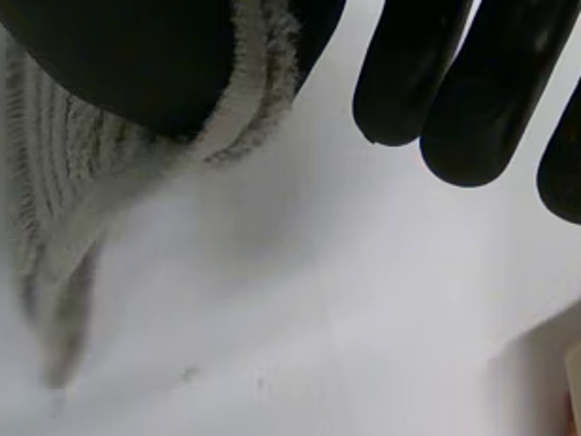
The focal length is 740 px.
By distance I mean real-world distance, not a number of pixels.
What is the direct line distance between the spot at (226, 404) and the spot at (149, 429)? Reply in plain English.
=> About 2.4 centimetres.
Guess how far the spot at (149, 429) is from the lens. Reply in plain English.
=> Close to 20.9 centimetres.
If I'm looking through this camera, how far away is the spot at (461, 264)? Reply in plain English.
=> Looks like 28.6 centimetres.
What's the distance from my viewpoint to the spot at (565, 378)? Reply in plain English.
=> It's roughly 31.9 centimetres from the lens.
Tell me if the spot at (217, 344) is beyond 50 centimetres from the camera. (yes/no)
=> No.
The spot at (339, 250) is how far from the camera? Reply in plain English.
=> The spot at (339, 250) sits about 25.2 centimetres away.
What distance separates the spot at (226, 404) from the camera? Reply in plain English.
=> Somewhere near 22.3 centimetres.
